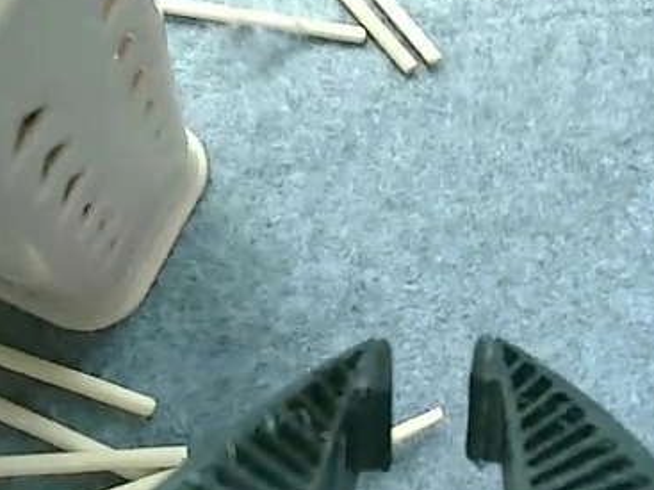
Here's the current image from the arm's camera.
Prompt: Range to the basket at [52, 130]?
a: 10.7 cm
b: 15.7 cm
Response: b: 15.7 cm

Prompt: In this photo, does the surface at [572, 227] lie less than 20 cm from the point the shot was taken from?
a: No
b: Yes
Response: a: No

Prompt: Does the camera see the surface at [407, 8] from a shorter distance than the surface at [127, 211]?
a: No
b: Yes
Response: a: No

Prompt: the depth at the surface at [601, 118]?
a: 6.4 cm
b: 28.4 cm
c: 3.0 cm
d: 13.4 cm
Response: b: 28.4 cm

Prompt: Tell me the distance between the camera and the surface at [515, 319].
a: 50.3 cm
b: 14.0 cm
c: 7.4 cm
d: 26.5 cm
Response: d: 26.5 cm

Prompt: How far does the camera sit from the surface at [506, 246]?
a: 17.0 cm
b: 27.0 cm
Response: b: 27.0 cm

